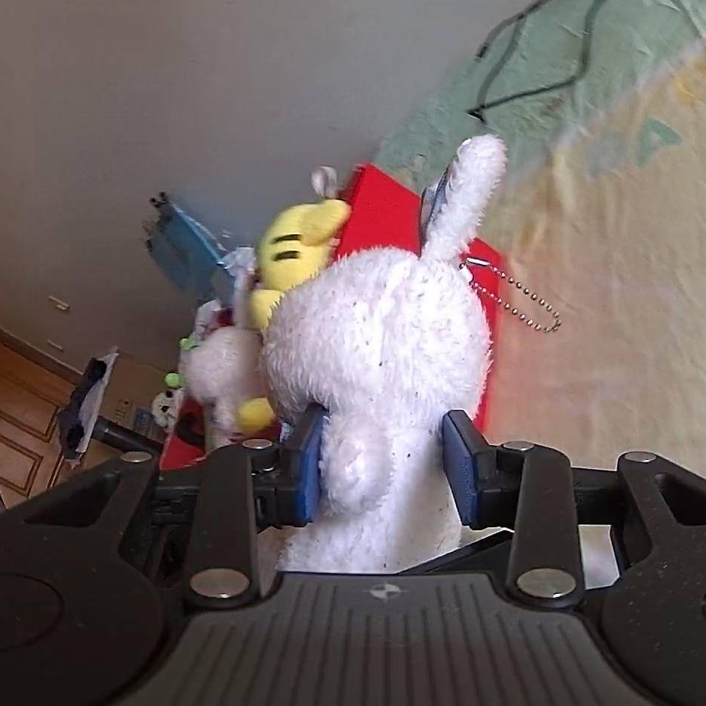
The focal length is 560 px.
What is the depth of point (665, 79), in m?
0.33
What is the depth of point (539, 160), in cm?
43.2
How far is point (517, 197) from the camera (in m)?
0.43
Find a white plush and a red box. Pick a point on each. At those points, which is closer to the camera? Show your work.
White plush: at (384, 337), depth ≈ 13.9 cm
Red box: at (384, 216), depth ≈ 34.9 cm
Compare the depths: 13.9 < 34.9
Closer: white plush
